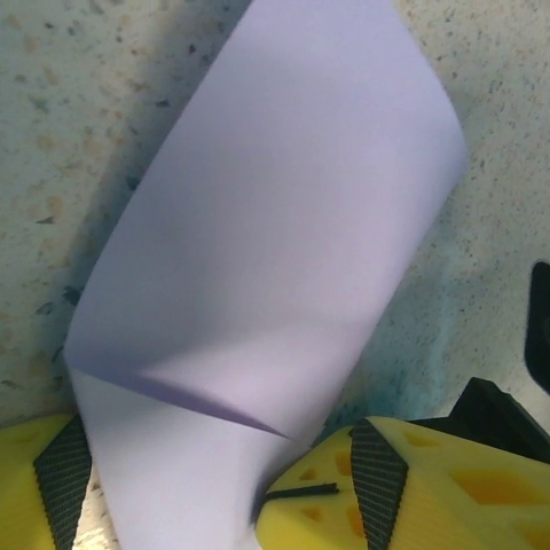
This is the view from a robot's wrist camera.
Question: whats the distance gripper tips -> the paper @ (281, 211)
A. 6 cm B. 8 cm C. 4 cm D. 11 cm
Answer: A

